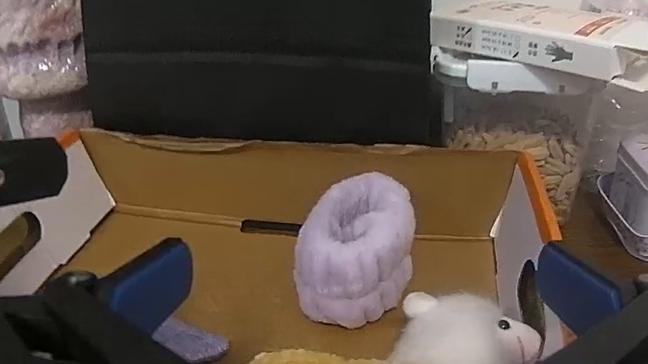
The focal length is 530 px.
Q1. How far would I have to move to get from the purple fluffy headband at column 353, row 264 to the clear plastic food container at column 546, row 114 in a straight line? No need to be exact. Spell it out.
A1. six inches

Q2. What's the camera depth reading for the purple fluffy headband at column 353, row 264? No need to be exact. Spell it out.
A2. ten inches

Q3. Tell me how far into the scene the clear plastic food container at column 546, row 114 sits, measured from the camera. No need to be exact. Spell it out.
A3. thirteen inches

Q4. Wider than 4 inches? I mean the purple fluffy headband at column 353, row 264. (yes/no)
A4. no

